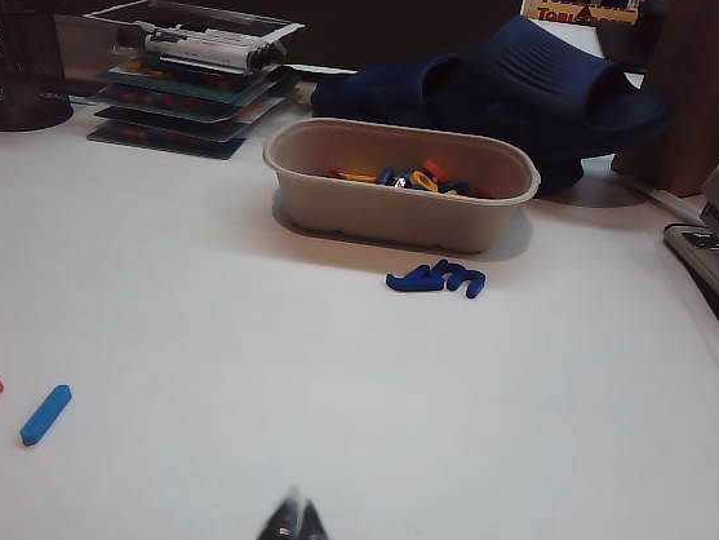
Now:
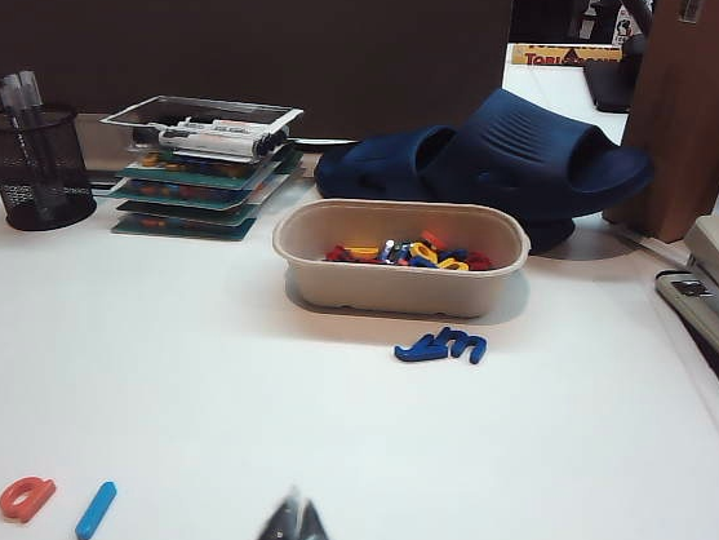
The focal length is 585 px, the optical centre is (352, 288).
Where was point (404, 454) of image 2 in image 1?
[391, 380]
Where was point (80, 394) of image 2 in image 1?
[39, 296]
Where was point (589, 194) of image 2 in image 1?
[607, 132]
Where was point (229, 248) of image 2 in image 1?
[214, 166]
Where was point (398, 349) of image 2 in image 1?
[390, 277]
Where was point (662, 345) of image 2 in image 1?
[670, 295]
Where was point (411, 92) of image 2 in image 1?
[420, 22]
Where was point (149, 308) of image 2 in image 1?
[122, 216]
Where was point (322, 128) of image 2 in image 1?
[322, 54]
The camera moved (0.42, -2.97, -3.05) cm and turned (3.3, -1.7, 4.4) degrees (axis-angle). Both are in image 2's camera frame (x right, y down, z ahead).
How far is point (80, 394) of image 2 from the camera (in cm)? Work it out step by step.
Same point in image 1: (39, 296)
Lens distortion: small
Corrected for the turn = (39, 296) rotated by (-3.3, 1.7, -4.4) degrees = (63, 352)
Shift in y = 352 - 394 = -42 px
Pixels from centre = 352 - 288 = 64 px
Depth = (focal length * move down - pixels from centre * move ahead) / shift = (585 * (-2.97) - 64 * (-3.05)) / (-42) = (-1737.45 - (-195.2)) / (-42) = -1542.25 / (-42) = 36.7 cm
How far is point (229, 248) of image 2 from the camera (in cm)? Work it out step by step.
Same point in image 1: (214, 166)
Lens distortion: small
Corrected for the turn = (214, 166) rotated by (-3.3, 1.7, -4.4) degrees = (226, 211)
Shift in y = 211 - 248 = -37 px
Pixels from centre = 211 - 288 = -77 px
Depth = (focal length * move down - pixels from centre * move ahead) / shift = (585 * (-2.97) - (-77) * (-3.05)) / (-37) = (-1737.45 - 234.85) / (-37) = -1972.3 / (-37) = 53.3 cm
